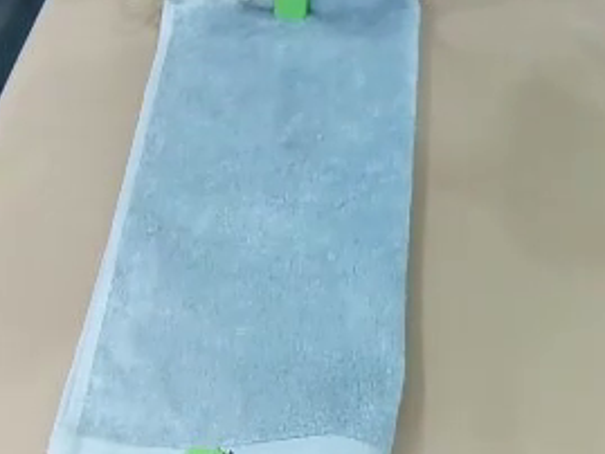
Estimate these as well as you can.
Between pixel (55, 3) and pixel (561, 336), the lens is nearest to pixel (561, 336).
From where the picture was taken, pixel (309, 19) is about 53.1 centimetres away.
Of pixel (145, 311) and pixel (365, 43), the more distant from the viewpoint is pixel (365, 43).
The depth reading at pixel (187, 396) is 39.8 centimetres.
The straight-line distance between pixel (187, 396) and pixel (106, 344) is 5.5 centimetres.
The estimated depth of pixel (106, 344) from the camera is 41.9 centimetres.
